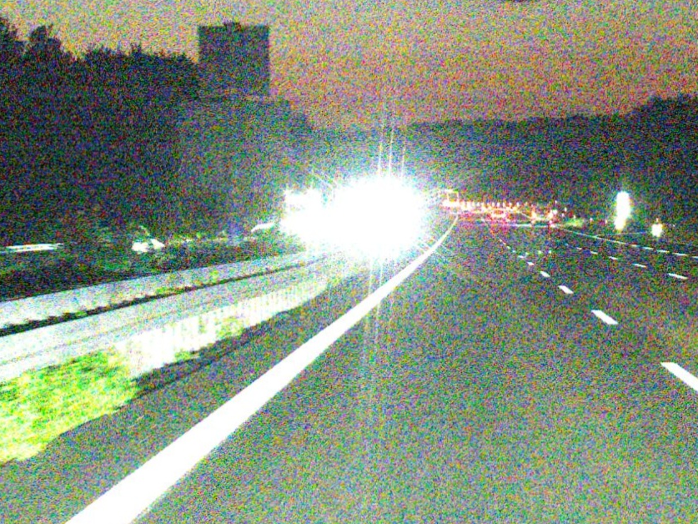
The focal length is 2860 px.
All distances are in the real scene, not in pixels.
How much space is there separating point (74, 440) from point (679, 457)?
13.1 ft

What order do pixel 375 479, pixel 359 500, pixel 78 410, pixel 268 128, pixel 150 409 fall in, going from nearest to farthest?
1. pixel 359 500
2. pixel 375 479
3. pixel 78 410
4. pixel 150 409
5. pixel 268 128

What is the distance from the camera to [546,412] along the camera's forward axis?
74.5ft

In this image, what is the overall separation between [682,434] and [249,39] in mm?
37330

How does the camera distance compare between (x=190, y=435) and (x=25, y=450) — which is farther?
(x=190, y=435)

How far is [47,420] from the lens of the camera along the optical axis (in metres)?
18.3

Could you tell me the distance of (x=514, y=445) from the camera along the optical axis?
19098 millimetres

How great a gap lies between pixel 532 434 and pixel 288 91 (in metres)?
37.6

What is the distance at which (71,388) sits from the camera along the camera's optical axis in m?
20.9

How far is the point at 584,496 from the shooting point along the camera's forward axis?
15753 millimetres

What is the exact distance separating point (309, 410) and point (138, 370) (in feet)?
7.38

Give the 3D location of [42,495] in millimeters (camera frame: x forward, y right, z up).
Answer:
(15755, -1674, -1268)

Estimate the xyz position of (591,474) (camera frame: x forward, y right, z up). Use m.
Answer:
(17.21, 1.46, -1.28)

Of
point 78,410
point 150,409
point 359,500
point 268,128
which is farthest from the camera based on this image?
point 268,128

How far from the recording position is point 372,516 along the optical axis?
14.6 metres

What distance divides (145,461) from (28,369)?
2085 millimetres

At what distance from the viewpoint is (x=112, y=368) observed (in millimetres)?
24019

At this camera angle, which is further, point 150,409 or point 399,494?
point 150,409

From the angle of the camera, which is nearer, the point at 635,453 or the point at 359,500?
the point at 359,500

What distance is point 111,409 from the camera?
21152 millimetres

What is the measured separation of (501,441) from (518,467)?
2.16m

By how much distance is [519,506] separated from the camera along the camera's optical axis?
15184mm

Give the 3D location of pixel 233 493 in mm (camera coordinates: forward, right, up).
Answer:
(15977, -640, -1280)
